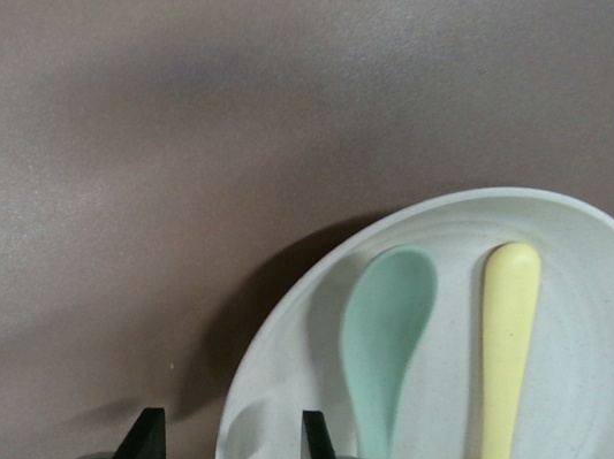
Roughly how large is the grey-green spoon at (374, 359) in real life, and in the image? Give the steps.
True span: about 7.6 cm
Edge pixels: (356, 431), (405, 245)
Span in pixels = sqrt((405 - 356)^2 + (431 - 245)^2) = 192 px
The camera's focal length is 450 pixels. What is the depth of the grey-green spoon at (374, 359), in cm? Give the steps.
Distance from the camera = focal length * true span / span in pixels = 450 * 7.6 / 192 = 17.8 cm
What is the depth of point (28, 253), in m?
0.147
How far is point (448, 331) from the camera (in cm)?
18.7
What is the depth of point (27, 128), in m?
0.138
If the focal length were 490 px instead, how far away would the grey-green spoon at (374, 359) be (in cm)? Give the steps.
Distance from the camera = focal length * true span / span in pixels = 490 * 7.6 / 192 = 19.4 cm
